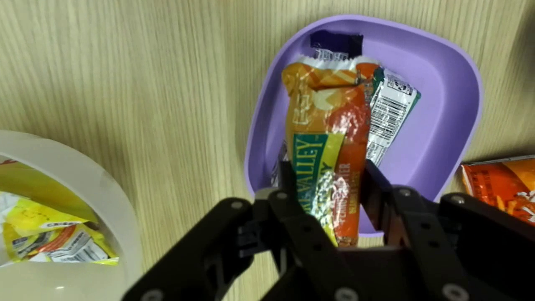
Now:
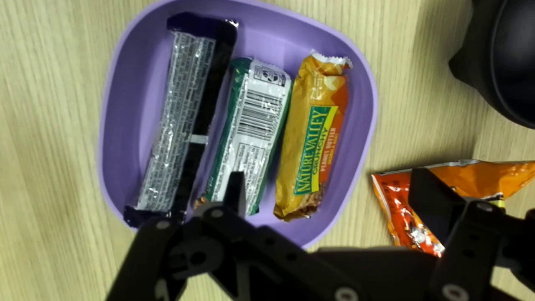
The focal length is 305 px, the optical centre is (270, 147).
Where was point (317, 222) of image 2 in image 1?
hidden
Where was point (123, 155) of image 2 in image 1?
[257, 150]
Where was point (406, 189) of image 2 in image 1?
[494, 177]
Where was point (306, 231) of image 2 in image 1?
hidden
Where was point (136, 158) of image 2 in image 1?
[263, 154]
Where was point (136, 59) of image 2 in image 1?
[278, 70]
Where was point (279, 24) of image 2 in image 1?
[401, 38]
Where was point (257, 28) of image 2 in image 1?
[377, 40]
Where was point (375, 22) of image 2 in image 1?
[480, 31]
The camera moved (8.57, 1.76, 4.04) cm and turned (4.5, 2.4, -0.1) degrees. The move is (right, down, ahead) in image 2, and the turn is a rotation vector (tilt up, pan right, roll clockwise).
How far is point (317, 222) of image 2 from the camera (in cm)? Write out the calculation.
Match in image 1: hidden, so can't triangulate
Depth by eye ~ 25.2 cm
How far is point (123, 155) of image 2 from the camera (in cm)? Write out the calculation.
Match in image 1: (257, 150)
Lens distortion: small
Without the rotation = (257, 150) rotated by (-4.5, -2.4, 0.1) degrees = (244, 174)
Disparity in x = 244 - 123 = 121 px
Pixels from centre = 244 - 270 = -26 px
Depth = (focal length * move right - pixels from centre * move ahead) / disparity = (305 * 8.57 - (-26) * 4.04) / 121 = (2613.85 - (-105.04)) / 121 = 2718.89 / 121 = 22.5 cm
